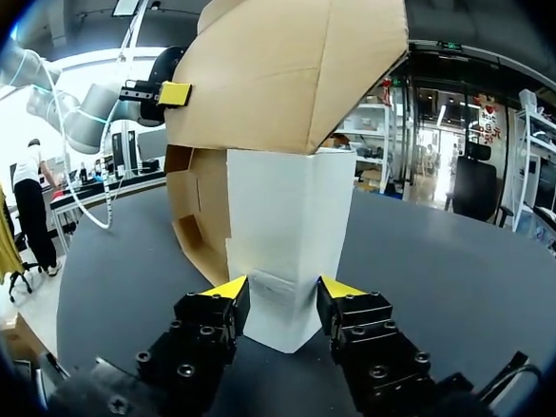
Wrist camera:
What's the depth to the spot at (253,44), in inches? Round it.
It's 3 in away.
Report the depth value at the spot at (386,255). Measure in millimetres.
234 mm.
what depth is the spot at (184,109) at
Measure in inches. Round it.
Roughly 6 in.
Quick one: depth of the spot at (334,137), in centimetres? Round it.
The camera is 271 cm from the spot at (334,137).
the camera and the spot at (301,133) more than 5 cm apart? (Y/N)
Y
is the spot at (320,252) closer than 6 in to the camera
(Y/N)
Y
